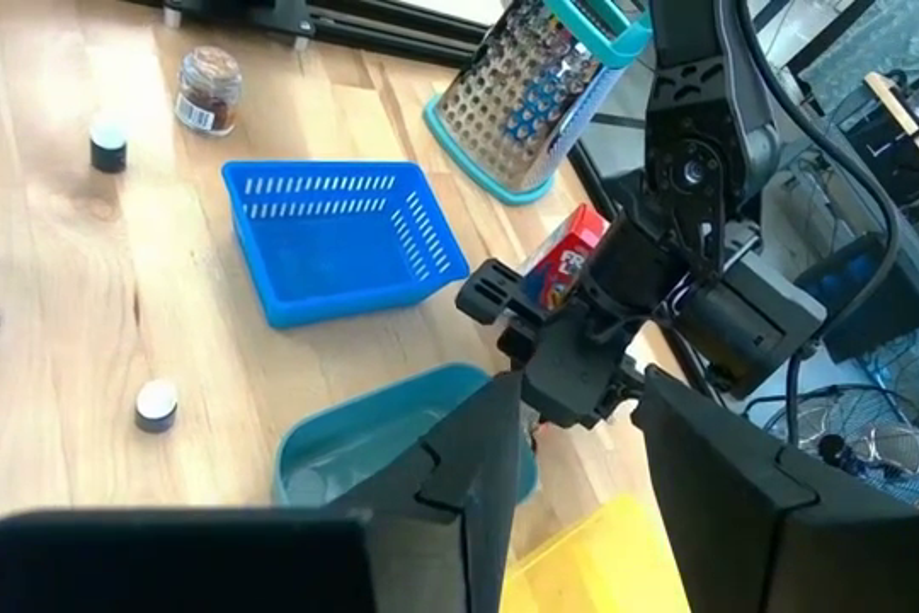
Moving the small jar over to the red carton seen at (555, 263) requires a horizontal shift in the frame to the right.
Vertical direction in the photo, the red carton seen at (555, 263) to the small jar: up.
